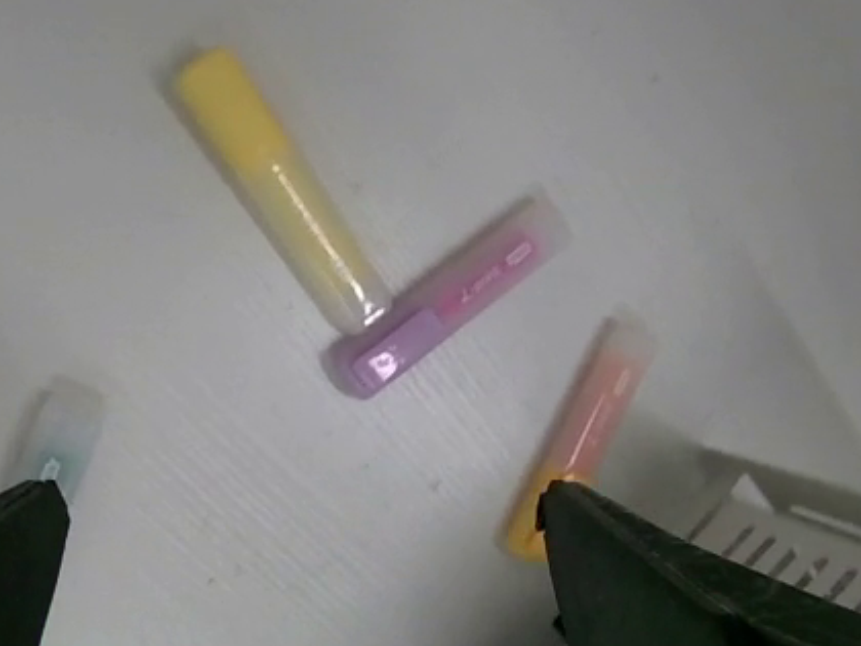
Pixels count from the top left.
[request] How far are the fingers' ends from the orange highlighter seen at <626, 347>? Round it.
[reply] Estimated at 26 cm.
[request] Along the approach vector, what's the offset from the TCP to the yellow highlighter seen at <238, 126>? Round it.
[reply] Approx. 18 cm.
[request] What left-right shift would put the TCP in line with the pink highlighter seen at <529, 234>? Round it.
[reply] 9 cm to the right to line up with the pink highlighter seen at <529, 234>.
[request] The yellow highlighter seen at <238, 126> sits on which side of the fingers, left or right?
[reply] My answer: left.
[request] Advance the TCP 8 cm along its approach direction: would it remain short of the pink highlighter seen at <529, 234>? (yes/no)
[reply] Yes.
